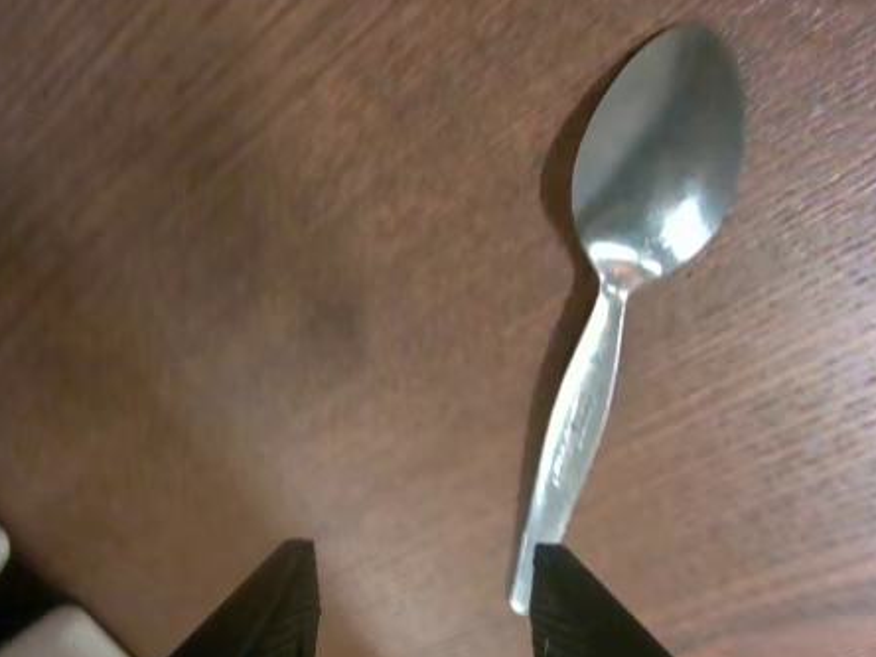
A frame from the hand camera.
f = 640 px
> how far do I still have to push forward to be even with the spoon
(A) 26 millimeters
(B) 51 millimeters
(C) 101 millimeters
(B)
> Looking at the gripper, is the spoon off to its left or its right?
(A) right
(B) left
(A)
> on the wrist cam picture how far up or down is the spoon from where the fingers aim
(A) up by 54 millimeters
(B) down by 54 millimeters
(A)
